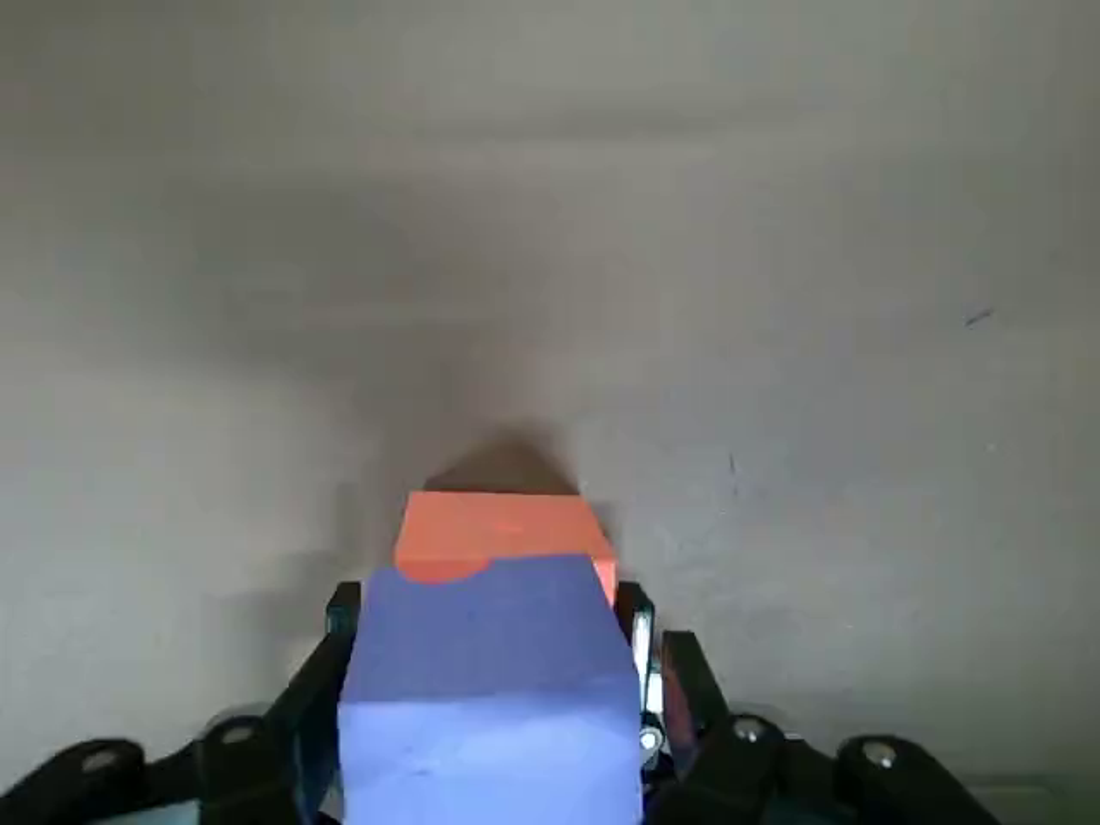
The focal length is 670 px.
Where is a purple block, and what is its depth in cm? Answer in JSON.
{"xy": [490, 695], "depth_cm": 11.7}
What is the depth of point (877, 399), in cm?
24.4
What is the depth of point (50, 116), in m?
0.210
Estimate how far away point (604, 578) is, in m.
0.174
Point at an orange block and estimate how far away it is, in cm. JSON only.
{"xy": [452, 531], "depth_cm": 18.8}
